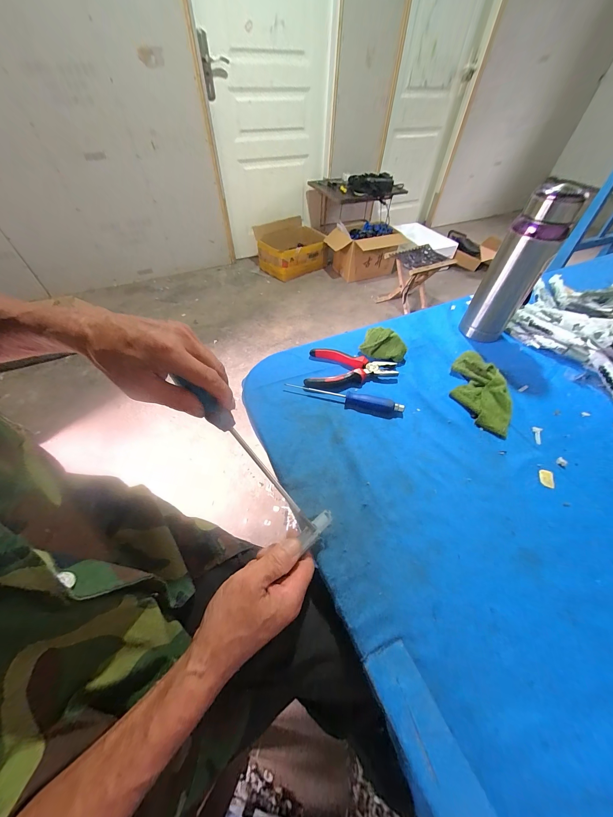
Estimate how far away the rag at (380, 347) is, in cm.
50.1
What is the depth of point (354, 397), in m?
0.433
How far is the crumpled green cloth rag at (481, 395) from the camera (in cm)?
45.8
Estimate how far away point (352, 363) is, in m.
0.459
